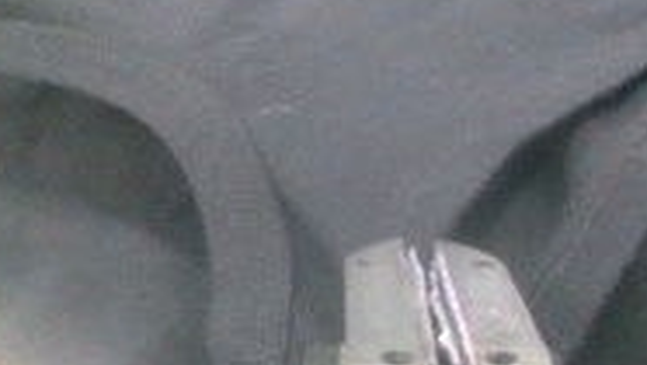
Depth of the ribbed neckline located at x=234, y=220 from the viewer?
7.3 in

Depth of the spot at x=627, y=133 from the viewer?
7.1 in

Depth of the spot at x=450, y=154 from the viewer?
7.5 in

